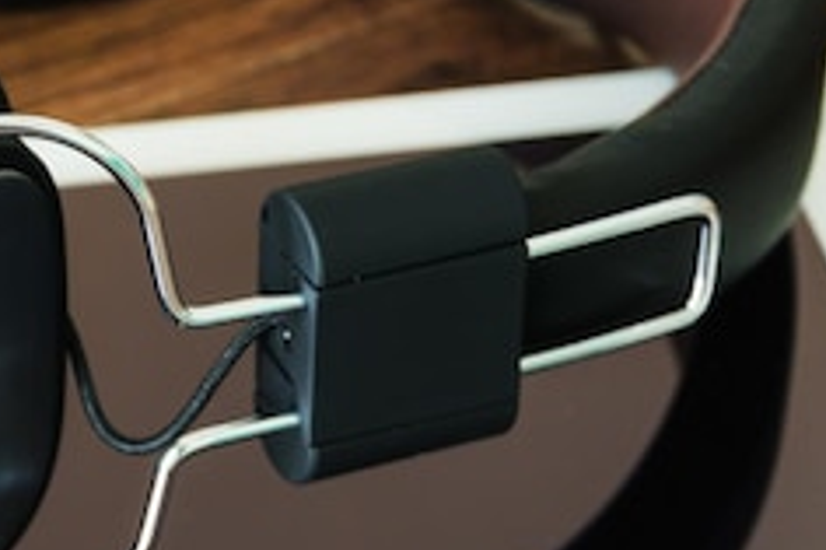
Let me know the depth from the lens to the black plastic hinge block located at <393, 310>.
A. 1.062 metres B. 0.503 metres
B
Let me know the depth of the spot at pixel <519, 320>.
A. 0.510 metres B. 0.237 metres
A
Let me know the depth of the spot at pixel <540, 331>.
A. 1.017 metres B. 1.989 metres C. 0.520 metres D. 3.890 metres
C
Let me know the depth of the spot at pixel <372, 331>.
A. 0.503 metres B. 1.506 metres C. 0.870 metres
A
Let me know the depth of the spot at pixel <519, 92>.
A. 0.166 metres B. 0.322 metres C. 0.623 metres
C
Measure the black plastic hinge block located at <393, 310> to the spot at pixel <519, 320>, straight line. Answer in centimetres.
1.5 centimetres
